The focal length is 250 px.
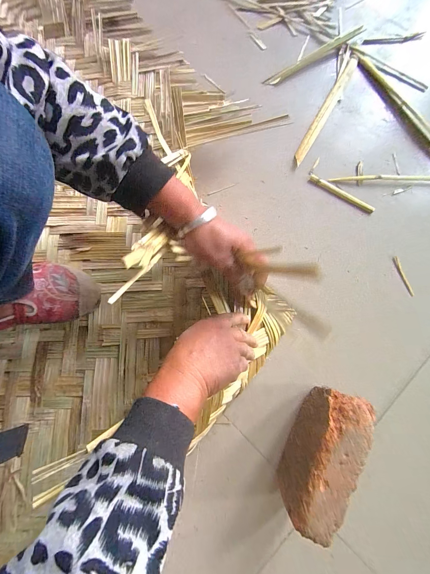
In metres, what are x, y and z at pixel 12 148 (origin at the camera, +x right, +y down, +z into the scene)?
(-0.105, -0.072, 0.124)

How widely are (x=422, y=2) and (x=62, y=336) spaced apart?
1.183 m

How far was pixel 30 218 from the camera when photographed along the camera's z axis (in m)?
0.148

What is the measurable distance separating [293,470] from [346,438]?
98 mm

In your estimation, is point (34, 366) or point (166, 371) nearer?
point (166, 371)

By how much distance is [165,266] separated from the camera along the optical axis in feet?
1.430

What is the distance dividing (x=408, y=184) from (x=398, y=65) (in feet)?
1.253

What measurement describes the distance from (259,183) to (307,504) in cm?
47.6

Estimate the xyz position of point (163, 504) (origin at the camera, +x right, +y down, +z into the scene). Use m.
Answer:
(-0.038, 0.159, 0.198)

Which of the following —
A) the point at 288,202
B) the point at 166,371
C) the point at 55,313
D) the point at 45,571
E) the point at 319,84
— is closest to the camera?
the point at 45,571

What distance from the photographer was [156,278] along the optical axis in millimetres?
434

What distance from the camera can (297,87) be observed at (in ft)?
1.667

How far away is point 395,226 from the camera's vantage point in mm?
471

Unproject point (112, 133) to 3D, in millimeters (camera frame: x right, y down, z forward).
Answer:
(-106, -159, 246)

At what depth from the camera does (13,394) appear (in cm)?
41.9

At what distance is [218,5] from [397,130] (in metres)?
0.509

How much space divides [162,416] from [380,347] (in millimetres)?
385

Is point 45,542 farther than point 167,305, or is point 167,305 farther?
point 167,305

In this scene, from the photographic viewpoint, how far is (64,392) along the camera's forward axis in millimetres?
419

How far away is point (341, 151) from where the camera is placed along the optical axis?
0.488m

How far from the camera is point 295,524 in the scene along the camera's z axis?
311 millimetres

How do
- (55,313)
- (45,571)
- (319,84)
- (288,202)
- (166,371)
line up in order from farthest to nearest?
(319,84)
(288,202)
(55,313)
(166,371)
(45,571)

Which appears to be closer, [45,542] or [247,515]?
[45,542]
